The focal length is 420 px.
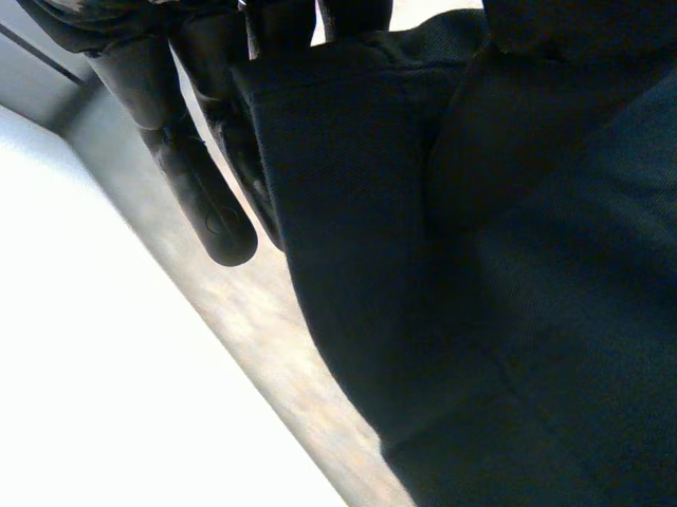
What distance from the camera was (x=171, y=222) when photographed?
94.5 cm

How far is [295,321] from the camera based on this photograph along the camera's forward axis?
32.65 inches

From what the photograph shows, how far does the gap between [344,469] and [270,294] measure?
1.184 feet

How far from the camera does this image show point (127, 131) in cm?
102.9

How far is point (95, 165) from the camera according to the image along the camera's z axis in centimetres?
102.7

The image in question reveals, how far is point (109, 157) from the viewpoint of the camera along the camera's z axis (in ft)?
3.356

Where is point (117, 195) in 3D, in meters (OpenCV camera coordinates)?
(-0.532, -0.147, 0.992)

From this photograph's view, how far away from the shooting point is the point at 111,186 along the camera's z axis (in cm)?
100.2

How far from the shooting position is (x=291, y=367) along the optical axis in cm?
81.2

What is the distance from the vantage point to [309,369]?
2.635 feet

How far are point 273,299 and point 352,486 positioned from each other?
379mm

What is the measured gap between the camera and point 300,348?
81.6cm

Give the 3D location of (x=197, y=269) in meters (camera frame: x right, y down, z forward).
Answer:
(-0.310, 0.028, 0.904)

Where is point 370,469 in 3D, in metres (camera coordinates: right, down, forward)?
(0.056, 0.384, 0.744)
